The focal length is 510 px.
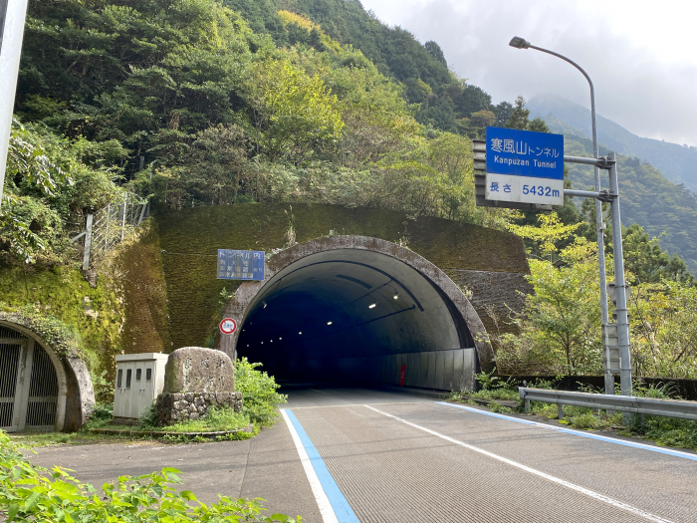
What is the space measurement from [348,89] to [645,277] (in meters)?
23.2

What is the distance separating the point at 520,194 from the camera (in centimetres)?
1197

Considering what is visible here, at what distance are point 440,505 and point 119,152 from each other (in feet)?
73.9

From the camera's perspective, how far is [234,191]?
1021 inches

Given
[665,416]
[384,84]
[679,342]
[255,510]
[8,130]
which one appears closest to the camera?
[8,130]

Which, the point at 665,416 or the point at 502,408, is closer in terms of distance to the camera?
the point at 665,416

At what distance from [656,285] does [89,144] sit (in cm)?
1973

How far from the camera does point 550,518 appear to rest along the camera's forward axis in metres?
4.14

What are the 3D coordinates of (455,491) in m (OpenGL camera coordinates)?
(1.07, -2.30, -5.12)

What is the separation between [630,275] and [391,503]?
22391 mm

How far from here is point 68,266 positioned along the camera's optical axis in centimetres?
1395

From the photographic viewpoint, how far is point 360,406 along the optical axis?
15398 mm

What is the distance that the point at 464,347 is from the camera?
1809 cm

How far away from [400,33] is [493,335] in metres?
55.5

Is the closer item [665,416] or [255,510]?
[255,510]

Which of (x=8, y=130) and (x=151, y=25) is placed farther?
(x=151, y=25)

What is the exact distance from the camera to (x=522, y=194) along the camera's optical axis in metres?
12.0

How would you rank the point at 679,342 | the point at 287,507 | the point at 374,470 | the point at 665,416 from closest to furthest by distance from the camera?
the point at 287,507
the point at 374,470
the point at 665,416
the point at 679,342

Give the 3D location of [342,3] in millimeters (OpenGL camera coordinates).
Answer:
(-877, 34940, -69438)

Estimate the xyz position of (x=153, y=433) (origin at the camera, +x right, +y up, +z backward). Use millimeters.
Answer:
(-3653, -3232, -9617)

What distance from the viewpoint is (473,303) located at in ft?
68.6

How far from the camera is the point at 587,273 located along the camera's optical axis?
19125 millimetres

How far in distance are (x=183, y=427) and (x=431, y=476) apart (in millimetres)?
5428
